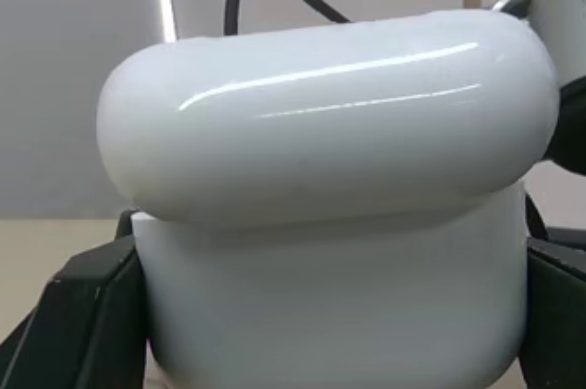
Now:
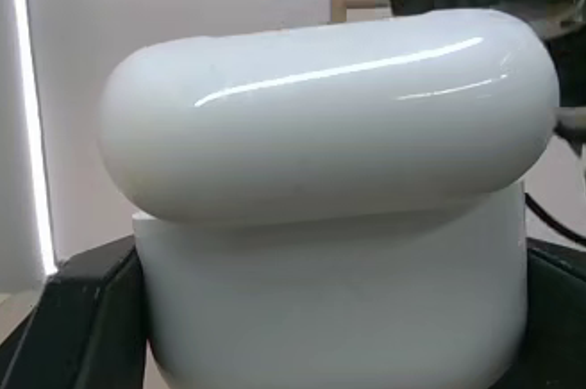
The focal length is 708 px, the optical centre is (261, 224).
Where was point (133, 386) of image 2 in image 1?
on the gripper
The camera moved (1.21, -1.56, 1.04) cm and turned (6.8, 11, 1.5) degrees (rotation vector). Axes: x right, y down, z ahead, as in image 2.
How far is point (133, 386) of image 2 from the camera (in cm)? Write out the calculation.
Same point in image 1: it moves with the camera, so can't triangulate
Estimated depth ≈ 8.9 cm
